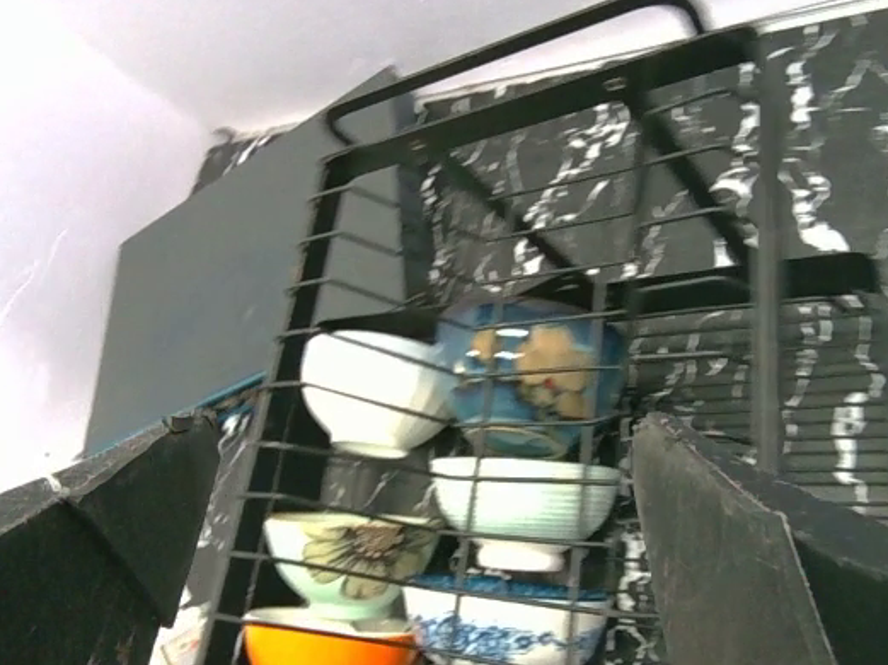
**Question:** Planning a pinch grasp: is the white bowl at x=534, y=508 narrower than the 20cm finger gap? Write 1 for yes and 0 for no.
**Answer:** 1

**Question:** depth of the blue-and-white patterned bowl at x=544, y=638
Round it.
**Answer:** 36cm

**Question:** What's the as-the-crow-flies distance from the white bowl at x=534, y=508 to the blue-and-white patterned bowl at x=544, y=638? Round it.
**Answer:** 6cm

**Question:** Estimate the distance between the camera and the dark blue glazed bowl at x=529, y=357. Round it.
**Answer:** 40cm

